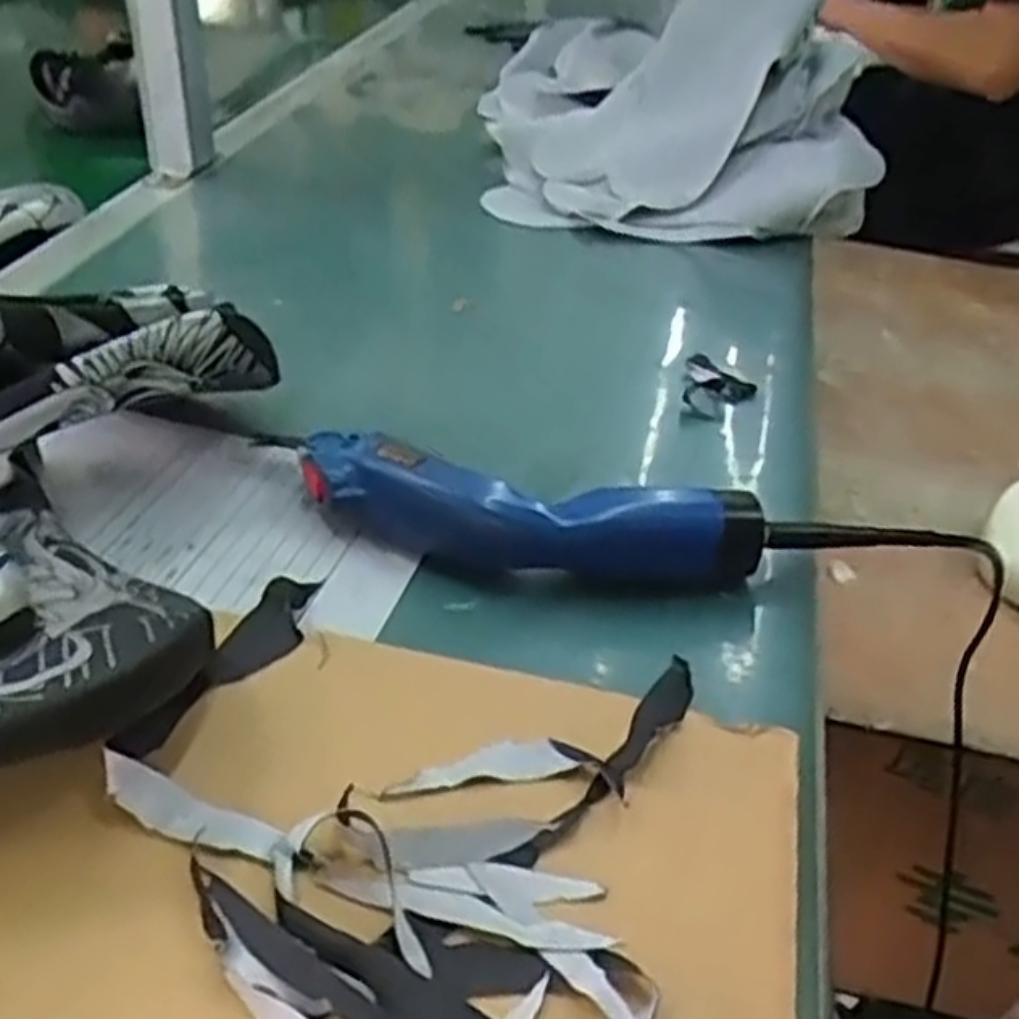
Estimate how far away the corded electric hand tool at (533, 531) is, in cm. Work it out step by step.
Edge pixels: (257, 444), (765, 525)
True size across the view: about 24.4 cm
Size in pixels = sqrt((765 - 257)^2 + (525 - 444)^2) = 514 px
Focal length: about 1080 px
Distance = focal length * true size / size in pixels = 1080 * 24.4 / 514 = 51.3 cm
